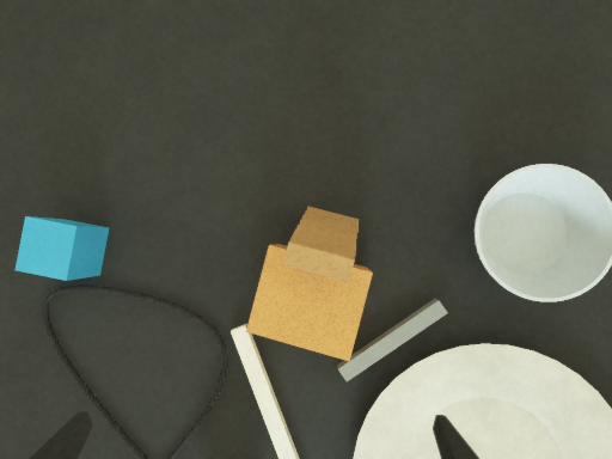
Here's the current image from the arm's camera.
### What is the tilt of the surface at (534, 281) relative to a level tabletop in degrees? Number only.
61

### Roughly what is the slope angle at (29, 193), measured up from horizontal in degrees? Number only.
0

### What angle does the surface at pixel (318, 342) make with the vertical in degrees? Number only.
90

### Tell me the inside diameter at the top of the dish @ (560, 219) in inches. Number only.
3.8

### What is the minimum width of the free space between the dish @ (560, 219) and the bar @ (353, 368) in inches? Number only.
1.7

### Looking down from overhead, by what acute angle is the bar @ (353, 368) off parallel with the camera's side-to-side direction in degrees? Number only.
35

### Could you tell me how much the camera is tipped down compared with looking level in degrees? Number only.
86

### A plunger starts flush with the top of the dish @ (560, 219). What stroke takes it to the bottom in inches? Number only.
1.3

